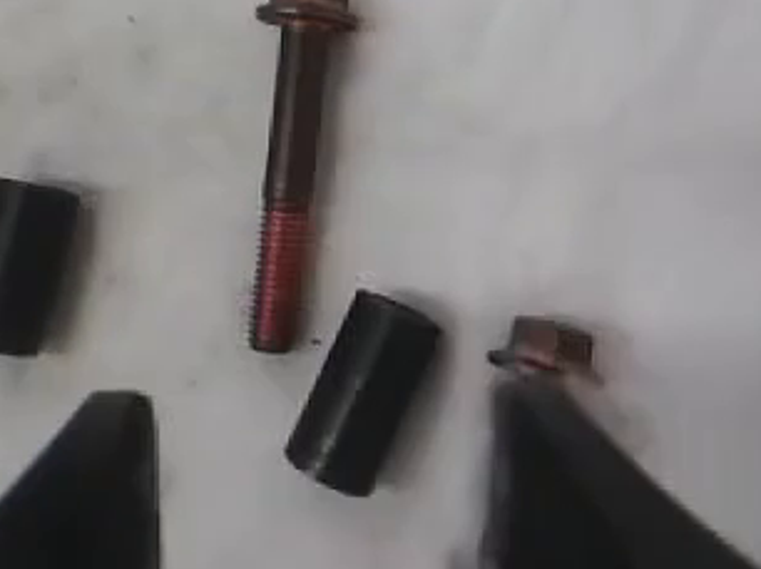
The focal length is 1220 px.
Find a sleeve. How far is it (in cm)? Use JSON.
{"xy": [364, 386], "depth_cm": 21.7}
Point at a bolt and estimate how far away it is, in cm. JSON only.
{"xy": [297, 157], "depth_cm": 23.4}
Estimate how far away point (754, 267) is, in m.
0.218
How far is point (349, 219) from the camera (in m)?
0.237
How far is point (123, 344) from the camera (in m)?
0.244
